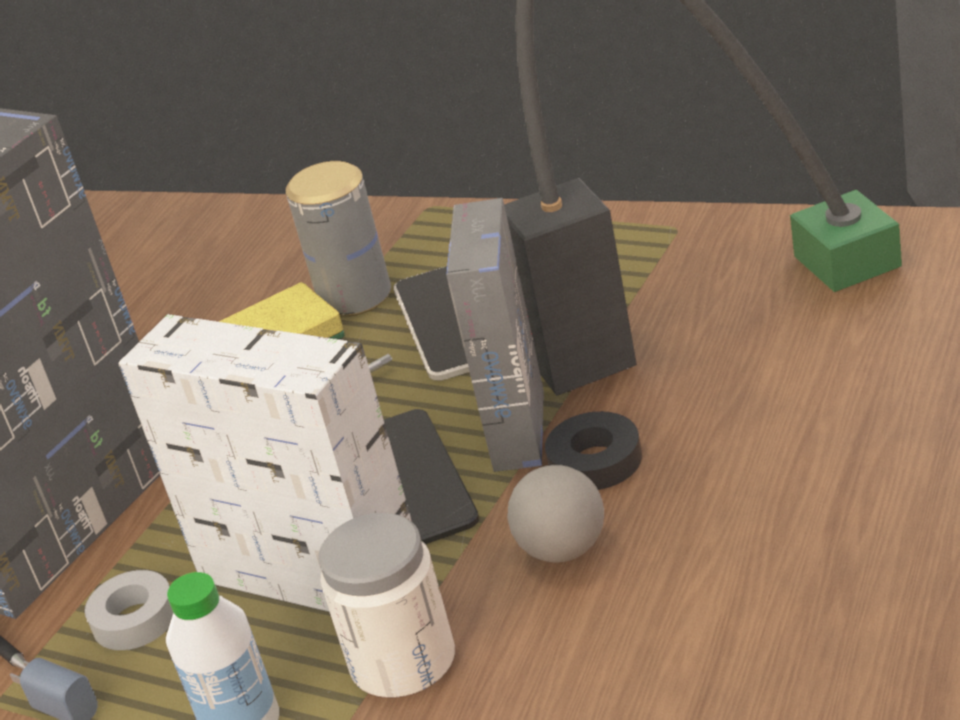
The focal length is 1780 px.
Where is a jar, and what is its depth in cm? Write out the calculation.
Location: (386, 604)
Edges: (361, 516), (409, 693)
Size in pixels = sqrt((409 - 361)^2 + (693 - 516)^2) = 183 px
True size: about 11.9 cm
Depth = focal length * true size / size in pixels = 1780 * 11.9 / 183 = 115.7 cm
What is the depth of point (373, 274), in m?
1.53
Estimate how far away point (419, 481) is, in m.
1.33
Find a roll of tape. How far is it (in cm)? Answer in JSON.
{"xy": [592, 435], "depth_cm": 132.9}
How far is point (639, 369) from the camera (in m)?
1.41
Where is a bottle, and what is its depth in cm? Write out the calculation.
Location: (216, 654)
Edges: (176, 667), (253, 639)
Size in pixels = sqrt((253 - 176)^2 + (667 - 639)^2) = 82 px
True size: about 5.1 cm
Depth = focal length * true size / size in pixels = 1780 * 5.1 / 82 = 110.7 cm
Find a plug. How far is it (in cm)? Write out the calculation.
Location: (57, 690)
Edges: (20, 676), (96, 707)
Size in pixels = sqrt((96 - 20)^2 + (707 - 676)^2) = 82 px
True size: about 5.5 cm
Depth = focal length * true size / size in pixels = 1780 * 5.5 / 82 = 119.4 cm
